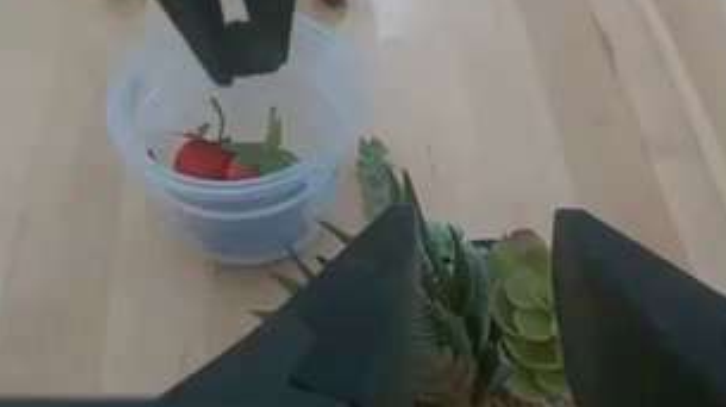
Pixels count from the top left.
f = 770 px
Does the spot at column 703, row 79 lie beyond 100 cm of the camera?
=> nope
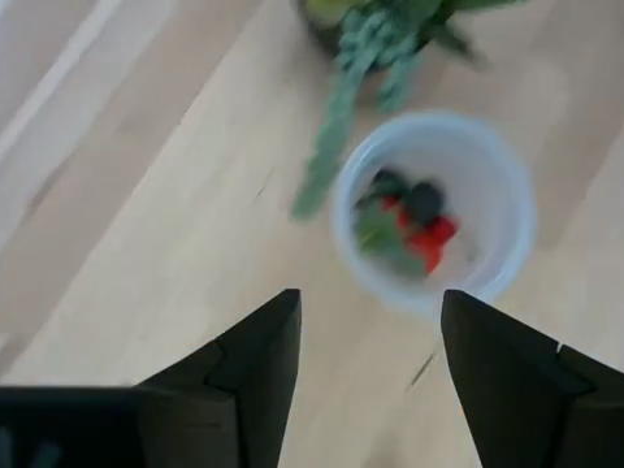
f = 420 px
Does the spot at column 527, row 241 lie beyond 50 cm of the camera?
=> nope
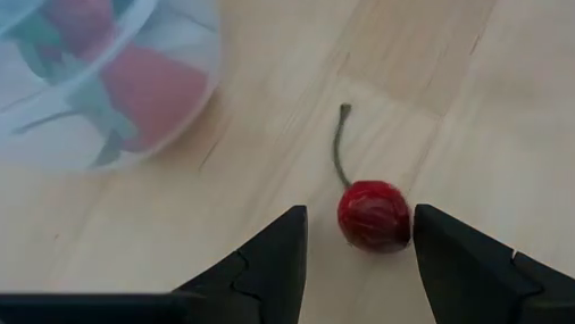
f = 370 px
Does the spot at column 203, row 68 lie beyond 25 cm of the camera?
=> nope
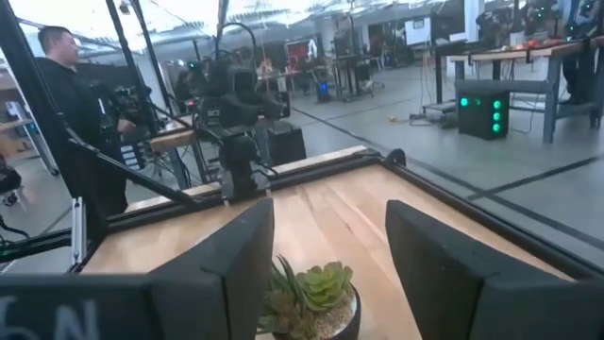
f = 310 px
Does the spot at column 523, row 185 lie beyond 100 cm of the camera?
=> yep
